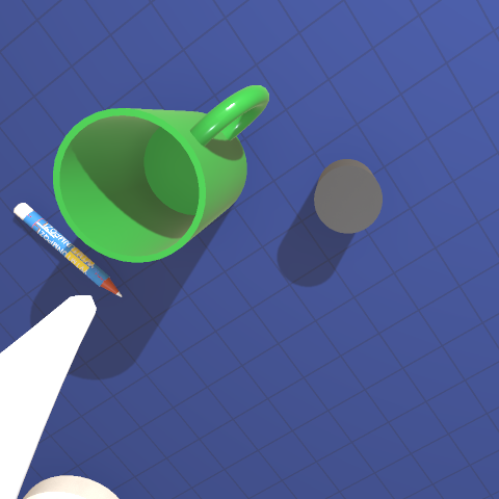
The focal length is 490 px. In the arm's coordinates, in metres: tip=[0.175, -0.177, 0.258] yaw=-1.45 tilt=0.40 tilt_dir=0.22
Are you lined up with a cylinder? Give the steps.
Cylinder: at (347, 197)
Where the gripper would land: (330, 186)
Error right in the picture: about 0.009 m
Error up in the picture: about -0.006 m
Picture right, in the arm's axes = (cos(yaw), sin(yaw)) = (cos(-1.45), sin(-1.45)) = (0.121, -0.993)
Picture up, in the arm's axes = (-sin(yaw), cos(yaw)) = (0.993, 0.121)
Move = error right * picture right + error up * picture up = 0.009 * (0.121, -0.993) + (-0.006) * (0.993, 0.121) = (-0.005, -0.010) m
New position = tip + move = (0.175, -0.177) + (-0.005, -0.010) = (0.170, -0.187) m
Length of the move = sqrt((-0.005)^2 + (-0.010)^2) = 0.011 m
Lined up (within 0.02 m)? 0.011 < 0.02, so yes
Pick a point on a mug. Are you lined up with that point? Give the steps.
Mug: at (152, 175)
Where the gripper would land: (330, 186)
Error right in the picture: about -0.115 m
Error up in the picture: about 0.004 m
Picture right, in the arm's axes = (cos(yaw), sin(yaw)) = (cos(-1.45), sin(-1.45)) = (0.121, -0.993)
Picture up, in the arm's axes = (-sin(yaw), cos(yaw)) = (0.993, 0.121)
Move = error right * picture right + error up * picture up = -0.115 * (0.121, -0.993) + 0.004 * (0.993, 0.121) = (-0.010, 0.115) m
New position = tip + move = (0.175, -0.177) + (-0.010, 0.115) = (0.165, -0.062) m
Length of the move = sqrt((-0.010)^2 + 0.115^2) = 0.115 m
Lined up (within 0.02 m)? 0.115 >= 0.02, so no
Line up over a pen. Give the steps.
Pen: at (64, 247)
Where the gripper would land: (330, 186)
Error right in the picture: about -0.177 m
Error up in the picture: about -0.042 m
Picture right, in the arm's axes = (cos(yaw), sin(yaw)) = (cos(-1.45), sin(-1.45)) = (0.121, -0.993)
Picture up, in the arm's axes = (-sin(yaw), cos(yaw)) = (0.993, 0.121)
Move = error right * picture right + error up * picture up = -0.177 * (0.121, -0.993) + (-0.042) * (0.993, 0.121) = (-0.063, 0.171) m
New position = tip + move = (0.175, -0.177) + (-0.063, 0.171) = (0.112, -0.006) m
Length of the move = sqrt((-0.063)^2 + 0.171^2) = 0.182 m
Lined up already (within 0.02 m)? 0.182 >= 0.02, so no
